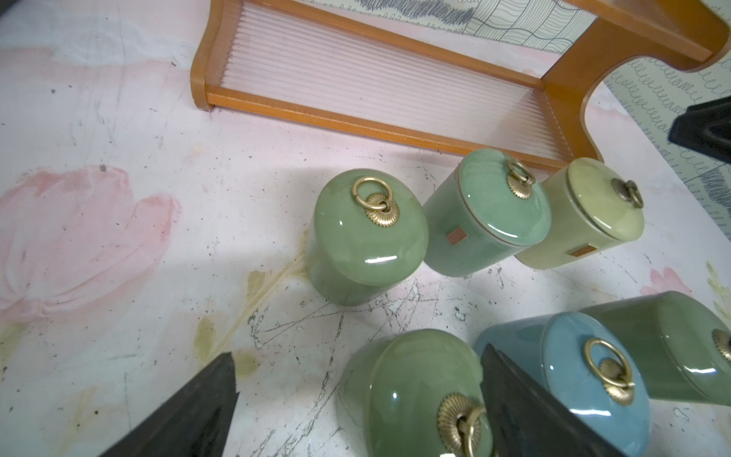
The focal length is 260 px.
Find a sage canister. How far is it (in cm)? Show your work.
Location: (488, 210)
Endpoints: (456, 167), (500, 260)
Span in pixels = √((500 − 456)² + (260 − 167)²) = 103 px
Real span ≈ 7.4 cm
Depth = focal length × real span / span in pixels = 260 × 7.4 / 103 = 18.7 cm
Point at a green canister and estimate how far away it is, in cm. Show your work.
Location: (369, 232)
Endpoints: (310, 224), (424, 255)
Span in pixels = √((424 − 310)² + (255 − 224)²) = 118 px
Real span ≈ 7.1 cm
Depth = focal length × real span / span in pixels = 260 × 7.1 / 118 = 15.6 cm
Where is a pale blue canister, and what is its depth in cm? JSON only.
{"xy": [597, 383], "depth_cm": 14.1}
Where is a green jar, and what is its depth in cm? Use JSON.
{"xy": [412, 376], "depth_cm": 12.1}
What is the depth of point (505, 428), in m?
0.08
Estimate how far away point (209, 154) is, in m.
0.23
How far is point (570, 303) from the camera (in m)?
0.28
